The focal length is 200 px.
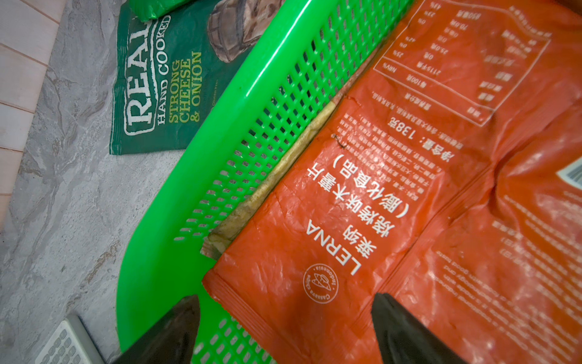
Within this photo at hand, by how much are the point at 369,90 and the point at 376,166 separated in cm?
5.0

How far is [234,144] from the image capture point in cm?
11.4

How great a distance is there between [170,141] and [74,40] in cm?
23.5

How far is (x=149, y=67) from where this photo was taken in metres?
0.24

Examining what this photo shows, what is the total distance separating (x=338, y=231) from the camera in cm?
14.4

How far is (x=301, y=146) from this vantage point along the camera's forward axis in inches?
6.04

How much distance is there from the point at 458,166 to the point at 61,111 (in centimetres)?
45.9

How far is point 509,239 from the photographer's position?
113 mm

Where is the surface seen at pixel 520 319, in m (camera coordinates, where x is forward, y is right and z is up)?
(0.109, 0.125, -0.067)

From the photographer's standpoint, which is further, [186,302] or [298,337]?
[298,337]

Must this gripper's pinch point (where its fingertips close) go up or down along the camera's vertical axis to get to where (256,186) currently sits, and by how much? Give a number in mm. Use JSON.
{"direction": "up", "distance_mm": 50}

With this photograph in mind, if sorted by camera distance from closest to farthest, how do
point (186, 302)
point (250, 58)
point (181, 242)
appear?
point (186, 302) → point (250, 58) → point (181, 242)

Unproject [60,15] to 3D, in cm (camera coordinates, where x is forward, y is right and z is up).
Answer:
(30.0, -33.3, 23.5)

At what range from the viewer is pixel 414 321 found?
0.238 feet

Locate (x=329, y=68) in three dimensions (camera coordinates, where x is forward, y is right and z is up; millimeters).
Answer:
(135, 29, 73)

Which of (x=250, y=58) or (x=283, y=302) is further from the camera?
(x=283, y=302)

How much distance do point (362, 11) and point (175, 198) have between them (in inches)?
5.89

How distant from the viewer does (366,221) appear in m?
0.14

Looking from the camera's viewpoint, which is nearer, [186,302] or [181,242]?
[186,302]

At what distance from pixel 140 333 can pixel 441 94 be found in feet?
0.73

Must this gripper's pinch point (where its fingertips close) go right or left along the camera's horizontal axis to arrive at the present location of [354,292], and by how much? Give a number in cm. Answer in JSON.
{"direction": "right", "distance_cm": 4.6}

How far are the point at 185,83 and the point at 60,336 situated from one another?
1.033ft

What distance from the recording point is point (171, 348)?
2.80 inches

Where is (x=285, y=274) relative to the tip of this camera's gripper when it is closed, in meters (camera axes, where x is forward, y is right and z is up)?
(0.051, -0.001, -0.009)

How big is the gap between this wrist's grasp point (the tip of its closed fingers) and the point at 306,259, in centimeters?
5.2

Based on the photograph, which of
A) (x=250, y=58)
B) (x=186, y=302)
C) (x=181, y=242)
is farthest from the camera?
(x=181, y=242)

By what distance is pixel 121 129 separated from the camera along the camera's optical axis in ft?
0.82
